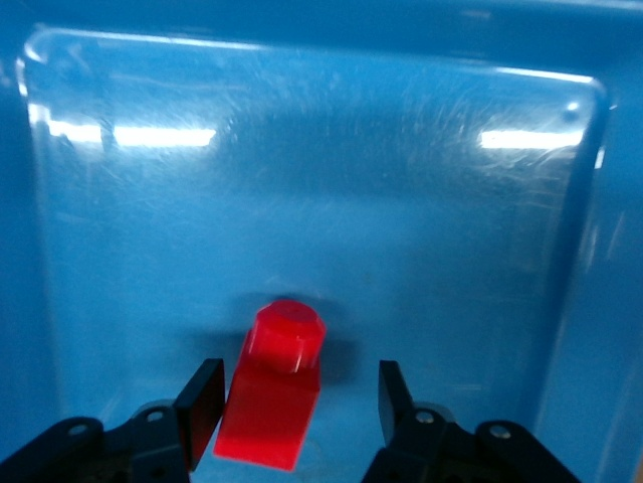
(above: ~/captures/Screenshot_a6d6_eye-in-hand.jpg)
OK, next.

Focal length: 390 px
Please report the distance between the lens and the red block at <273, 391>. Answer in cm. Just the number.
13.1
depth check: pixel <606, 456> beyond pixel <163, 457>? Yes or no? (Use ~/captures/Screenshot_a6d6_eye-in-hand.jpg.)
Yes.
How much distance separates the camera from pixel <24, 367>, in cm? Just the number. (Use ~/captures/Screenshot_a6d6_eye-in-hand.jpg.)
15.0
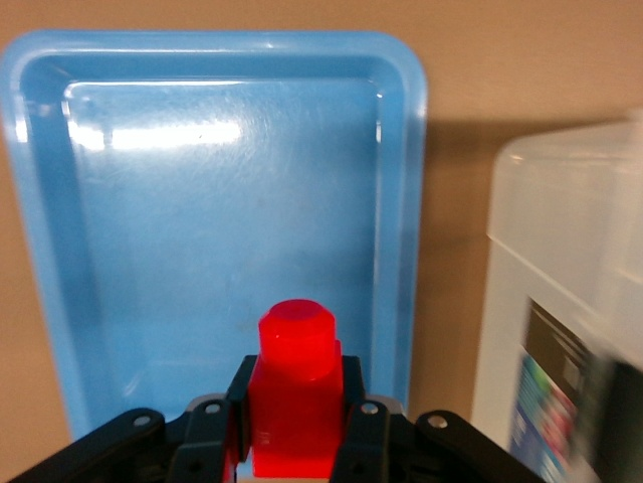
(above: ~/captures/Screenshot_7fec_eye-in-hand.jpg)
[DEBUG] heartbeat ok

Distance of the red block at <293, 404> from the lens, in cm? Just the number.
12.5
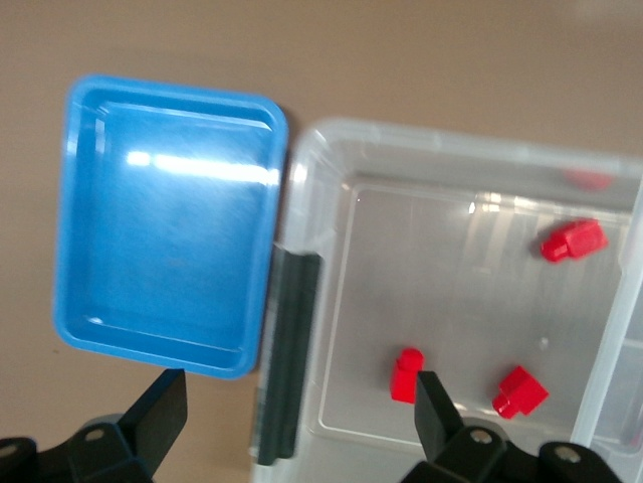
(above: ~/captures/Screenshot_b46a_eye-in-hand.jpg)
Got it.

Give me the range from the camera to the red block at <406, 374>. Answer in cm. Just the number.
43.7
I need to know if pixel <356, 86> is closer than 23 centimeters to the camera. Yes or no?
No.
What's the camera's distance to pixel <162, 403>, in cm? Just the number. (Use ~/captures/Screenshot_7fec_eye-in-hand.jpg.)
32.4
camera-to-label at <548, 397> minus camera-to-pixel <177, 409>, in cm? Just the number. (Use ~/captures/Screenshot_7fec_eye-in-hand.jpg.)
-12.6
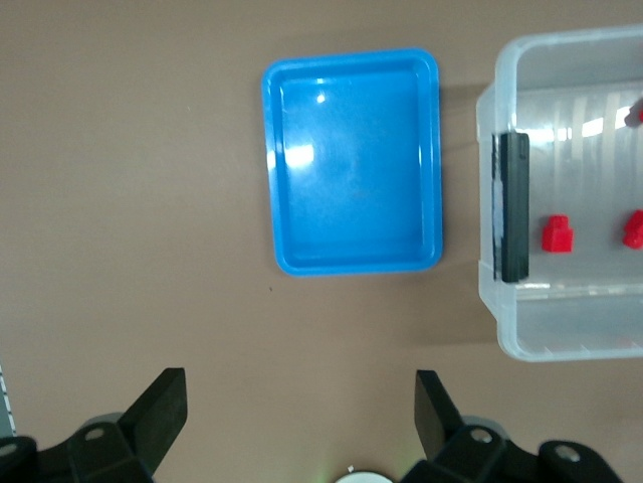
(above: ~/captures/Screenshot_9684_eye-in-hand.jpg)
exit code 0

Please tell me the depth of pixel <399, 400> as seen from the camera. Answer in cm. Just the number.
68.2
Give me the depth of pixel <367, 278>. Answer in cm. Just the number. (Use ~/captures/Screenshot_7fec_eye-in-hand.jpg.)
30.3
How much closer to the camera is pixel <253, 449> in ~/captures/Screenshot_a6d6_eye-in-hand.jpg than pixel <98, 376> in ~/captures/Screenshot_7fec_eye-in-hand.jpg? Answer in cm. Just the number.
16.8
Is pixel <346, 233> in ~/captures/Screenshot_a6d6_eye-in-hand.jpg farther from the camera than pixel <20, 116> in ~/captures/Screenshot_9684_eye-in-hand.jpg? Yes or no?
No.
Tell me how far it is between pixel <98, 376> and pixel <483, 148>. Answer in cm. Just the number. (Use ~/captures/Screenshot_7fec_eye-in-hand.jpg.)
34.1
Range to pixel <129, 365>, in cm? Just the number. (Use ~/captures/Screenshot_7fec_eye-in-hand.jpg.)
31.2
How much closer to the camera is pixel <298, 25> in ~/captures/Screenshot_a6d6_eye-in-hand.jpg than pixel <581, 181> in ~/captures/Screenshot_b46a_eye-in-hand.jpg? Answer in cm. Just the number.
20.3
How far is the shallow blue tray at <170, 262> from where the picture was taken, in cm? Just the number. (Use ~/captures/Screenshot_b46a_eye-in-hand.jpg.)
48.7
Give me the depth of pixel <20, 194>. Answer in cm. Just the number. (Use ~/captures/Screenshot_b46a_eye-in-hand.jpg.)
49.6
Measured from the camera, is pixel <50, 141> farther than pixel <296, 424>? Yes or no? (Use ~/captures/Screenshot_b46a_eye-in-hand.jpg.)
Yes.
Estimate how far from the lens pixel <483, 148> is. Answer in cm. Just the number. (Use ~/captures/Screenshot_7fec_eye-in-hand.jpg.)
28.2
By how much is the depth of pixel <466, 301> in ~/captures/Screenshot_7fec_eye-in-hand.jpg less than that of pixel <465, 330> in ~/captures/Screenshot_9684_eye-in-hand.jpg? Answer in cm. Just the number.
34.0
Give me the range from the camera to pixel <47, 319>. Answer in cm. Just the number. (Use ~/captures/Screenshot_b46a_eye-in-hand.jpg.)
51.3
